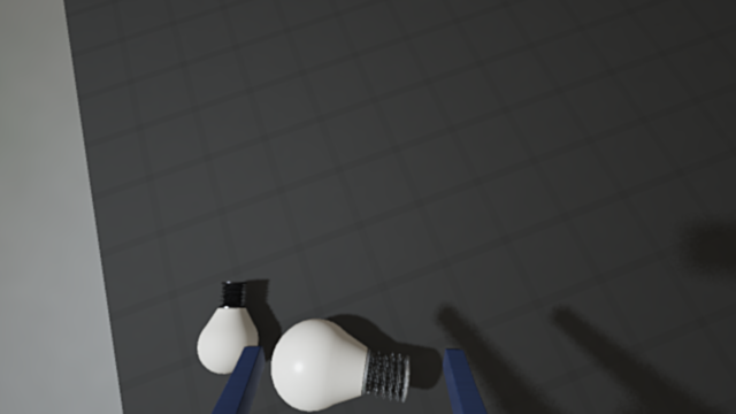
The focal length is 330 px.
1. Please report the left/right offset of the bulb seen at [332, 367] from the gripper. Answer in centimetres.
left: 1.5 cm
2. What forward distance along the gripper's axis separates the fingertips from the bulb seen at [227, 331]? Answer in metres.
0.068 m
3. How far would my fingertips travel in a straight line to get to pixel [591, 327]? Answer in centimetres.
19.5 cm
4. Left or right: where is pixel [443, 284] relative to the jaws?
right
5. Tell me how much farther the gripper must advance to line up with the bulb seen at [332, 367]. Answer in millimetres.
45 mm
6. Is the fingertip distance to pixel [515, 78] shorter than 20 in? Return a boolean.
true
